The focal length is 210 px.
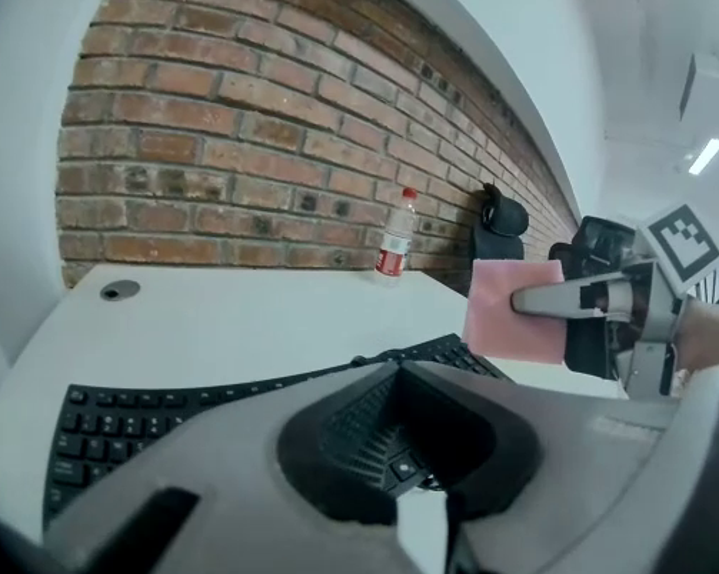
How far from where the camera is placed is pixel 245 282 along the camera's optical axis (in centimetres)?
38.1

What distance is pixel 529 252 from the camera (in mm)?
1196

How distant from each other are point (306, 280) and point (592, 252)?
3.673 ft

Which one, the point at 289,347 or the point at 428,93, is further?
the point at 428,93

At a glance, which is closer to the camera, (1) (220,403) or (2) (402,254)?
(1) (220,403)

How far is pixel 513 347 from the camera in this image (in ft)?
0.573

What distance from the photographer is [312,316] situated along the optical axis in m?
0.339

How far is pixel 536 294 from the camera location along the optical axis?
15.4 cm

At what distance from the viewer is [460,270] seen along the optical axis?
0.818 metres

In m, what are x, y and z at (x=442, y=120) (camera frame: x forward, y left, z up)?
(0.469, -0.222, 0.468)

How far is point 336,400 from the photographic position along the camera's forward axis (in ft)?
0.258

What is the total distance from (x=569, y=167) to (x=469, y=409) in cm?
147.0

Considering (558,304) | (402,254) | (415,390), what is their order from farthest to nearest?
1. (402,254)
2. (558,304)
3. (415,390)

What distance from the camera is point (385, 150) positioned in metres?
0.446

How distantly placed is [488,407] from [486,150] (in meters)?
0.865

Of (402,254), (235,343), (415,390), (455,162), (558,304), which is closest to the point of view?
(415,390)

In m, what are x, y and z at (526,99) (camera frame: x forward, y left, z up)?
(0.411, -0.528, 0.607)

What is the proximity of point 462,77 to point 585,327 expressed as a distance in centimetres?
73.3

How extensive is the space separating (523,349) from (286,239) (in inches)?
17.36

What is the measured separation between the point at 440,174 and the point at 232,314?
62.0 centimetres

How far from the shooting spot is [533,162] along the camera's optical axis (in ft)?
2.630

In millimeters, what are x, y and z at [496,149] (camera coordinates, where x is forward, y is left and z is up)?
(625, -521, 530)

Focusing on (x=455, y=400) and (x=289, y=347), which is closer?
(x=455, y=400)
